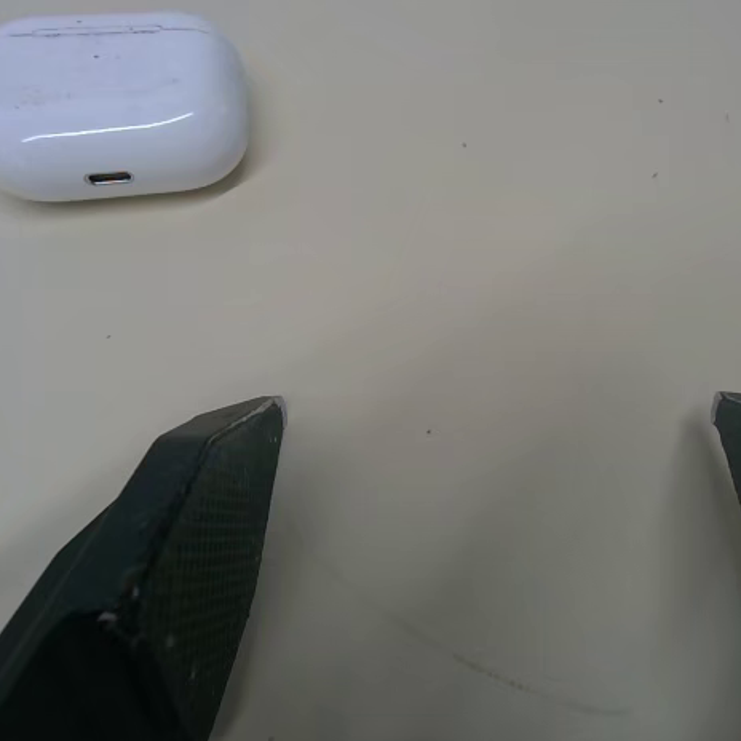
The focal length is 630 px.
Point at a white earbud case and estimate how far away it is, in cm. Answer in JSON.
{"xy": [107, 106], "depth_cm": 11.6}
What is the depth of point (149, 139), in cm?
11.8
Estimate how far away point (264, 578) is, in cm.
9.7
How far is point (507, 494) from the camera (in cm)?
10.9
